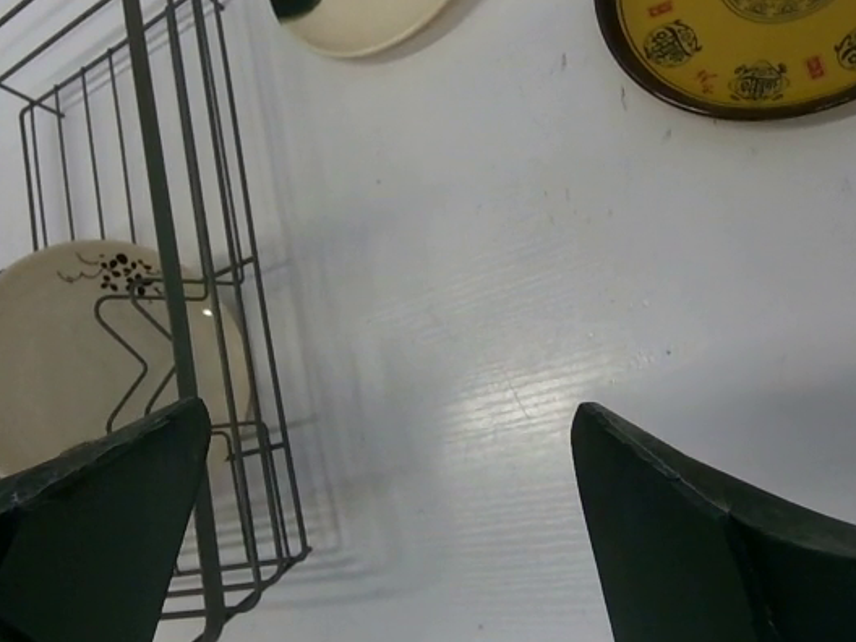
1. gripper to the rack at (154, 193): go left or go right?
Left.
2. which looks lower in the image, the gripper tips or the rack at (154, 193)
The gripper tips.
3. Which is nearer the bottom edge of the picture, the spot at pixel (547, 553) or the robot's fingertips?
The spot at pixel (547, 553).
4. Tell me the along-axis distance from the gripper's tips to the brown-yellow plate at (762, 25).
~0.193 meters.
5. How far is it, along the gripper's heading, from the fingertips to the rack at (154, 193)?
~0.153 meters.
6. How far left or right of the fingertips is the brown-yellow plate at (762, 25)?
0.154 meters to the right.
